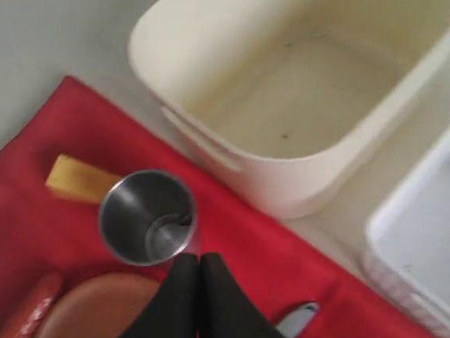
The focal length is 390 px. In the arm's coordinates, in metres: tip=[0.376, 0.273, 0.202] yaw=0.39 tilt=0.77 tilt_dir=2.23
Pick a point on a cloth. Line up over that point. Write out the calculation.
Cloth: pixel (31, 232)
Where the gripper would land: (259, 311)
Gap right in the picture ≈ -0.225 m
Gap up in the picture ≈ 0.075 m
Picture right, in the arm's axes = (cos(yaw), sin(yaw)) = (cos(0.39), sin(0.39)) = (0.925, 0.380)
Picture up, in the arm's axes = (-sin(yaw), cos(yaw)) = (-0.380, 0.925)
Move = gap right × picture right + gap up × picture up = -0.225 × (0.925, 0.380) + 0.075 × (-0.380, 0.925) = (-0.237, -0.016) m
Target = tip + move = (0.376, 0.273) + (-0.237, -0.016) = (0.139, 0.257) m
Distance to move = √((-0.237)² + (-0.016)²) = 0.238 m
Lined up already (within 0.02 m)? 0.238 ≥ 0.02, so no
